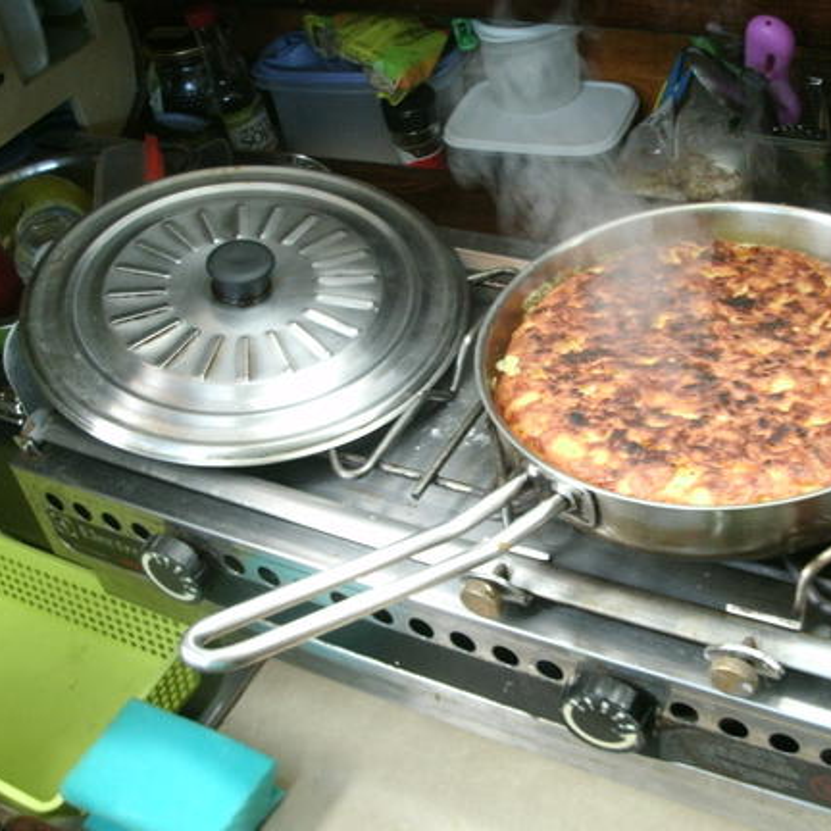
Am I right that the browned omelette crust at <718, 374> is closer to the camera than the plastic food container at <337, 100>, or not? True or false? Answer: True.
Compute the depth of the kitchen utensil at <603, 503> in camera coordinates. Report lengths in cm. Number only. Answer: 89.1
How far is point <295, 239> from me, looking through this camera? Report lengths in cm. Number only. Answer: 112.3
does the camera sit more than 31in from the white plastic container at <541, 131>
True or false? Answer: True.
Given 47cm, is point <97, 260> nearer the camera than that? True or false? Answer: False.
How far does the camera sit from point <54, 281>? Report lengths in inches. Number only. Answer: 43.6
